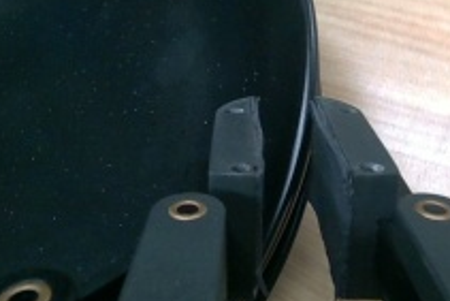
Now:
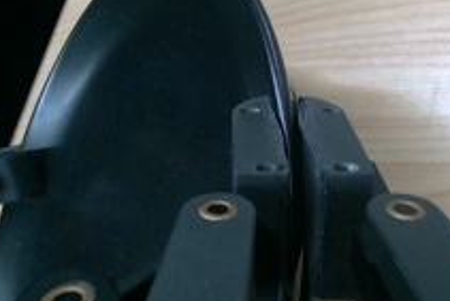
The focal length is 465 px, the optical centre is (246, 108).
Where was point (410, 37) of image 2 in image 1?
[446, 27]
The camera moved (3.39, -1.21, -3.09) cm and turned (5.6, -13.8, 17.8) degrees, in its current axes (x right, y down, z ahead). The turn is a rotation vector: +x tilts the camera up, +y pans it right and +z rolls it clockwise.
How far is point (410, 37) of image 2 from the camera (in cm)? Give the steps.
Match in image 1: (446, 27)
Lens distortion: small
With the camera's turn undone = (446, 27) rotated by (-5.6, 13.8, -17.8) degrees = (556, -18)
Parallax in x = 556 - 410 = 146 px
Pixels from centre = 556 - 246 = 310 px
Depth = (focal length * move right - pixels from centre * move ahead) / parallax = (465 * 3.39 - 310 * (-3.09)) / 146 = (1576.35 - (-957.9)) / 146 = 2534.25 / 146 = 17.4 cm
